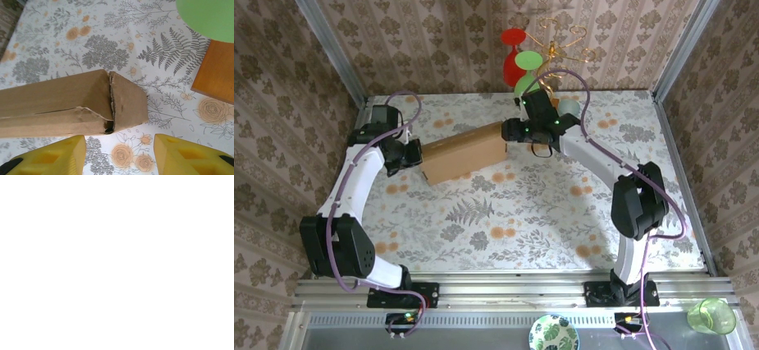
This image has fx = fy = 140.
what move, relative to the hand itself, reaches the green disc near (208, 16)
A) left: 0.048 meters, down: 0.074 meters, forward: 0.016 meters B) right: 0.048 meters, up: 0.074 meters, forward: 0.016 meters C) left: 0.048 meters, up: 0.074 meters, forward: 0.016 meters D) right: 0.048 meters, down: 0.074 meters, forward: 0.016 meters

B

